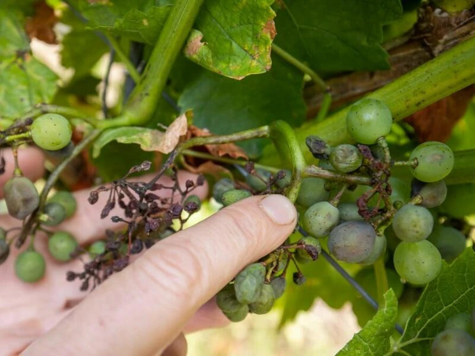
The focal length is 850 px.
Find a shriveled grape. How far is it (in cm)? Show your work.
Location: (352, 241)
Opposite edges: (328, 249), (375, 233)
Size in the image = √((375 − 328)² + (249 − 233)²) = 50 px
Real size ≈ 1.4 cm
Distance = focal length × real size ÷ size in the image = 850 × 1.4 ÷ 50 = 23.8 cm
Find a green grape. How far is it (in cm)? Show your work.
Location: (369, 120)
Opposite edges: (350, 134), (388, 107)
Size in the image = √((388 − 350)² + (134 − 107)²) = 47 px
Real size ≈ 1.4 cm
Distance = focal length × real size ÷ size in the image = 850 × 1.4 ÷ 47 = 25.3 cm
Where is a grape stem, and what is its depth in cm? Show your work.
Location: (50, 185)
Opposite edges: (15, 244), (97, 129)
Size in the image = √((97 − 15)² + (244 − 129)²) = 141 px
Real size ≈ 4.9 cm
Distance = focal length × real size ÷ size in the image = 850 × 4.9 ÷ 141 = 29.5 cm
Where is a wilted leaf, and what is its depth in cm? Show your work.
Location: (145, 137)
Opposite edges: (94, 144), (185, 132)
Size in the image = √((185 − 94)² + (144 − 132)²) = 92 px
Real size ≈ 3.1 cm
Distance = focal length × real size ÷ size in the image = 850 × 3.1 ÷ 92 = 28.6 cm
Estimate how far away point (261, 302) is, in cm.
24.6
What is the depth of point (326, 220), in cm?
25.1
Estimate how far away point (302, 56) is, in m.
0.325
